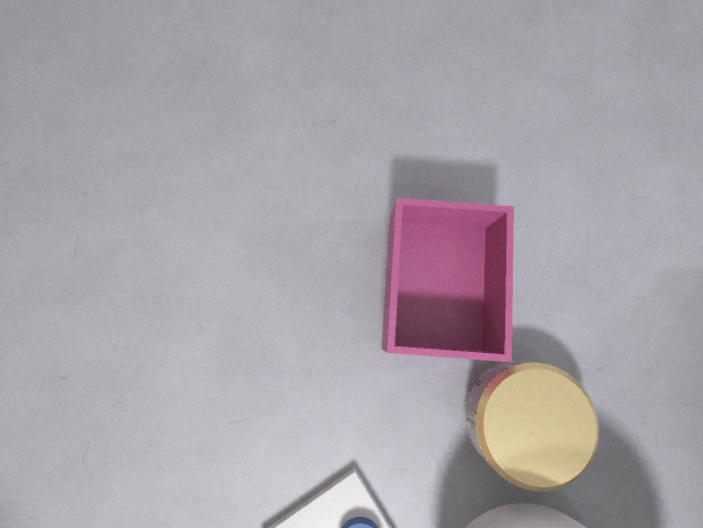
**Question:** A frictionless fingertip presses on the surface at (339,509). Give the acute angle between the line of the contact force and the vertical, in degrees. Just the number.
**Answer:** 0

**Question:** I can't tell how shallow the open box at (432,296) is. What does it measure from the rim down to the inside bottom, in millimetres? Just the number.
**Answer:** 47

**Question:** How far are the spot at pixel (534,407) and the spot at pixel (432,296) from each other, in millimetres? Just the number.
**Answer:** 104

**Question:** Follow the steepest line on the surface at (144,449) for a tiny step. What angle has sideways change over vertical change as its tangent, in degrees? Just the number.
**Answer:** 90

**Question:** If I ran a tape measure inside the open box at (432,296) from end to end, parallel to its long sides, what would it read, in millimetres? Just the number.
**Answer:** 97

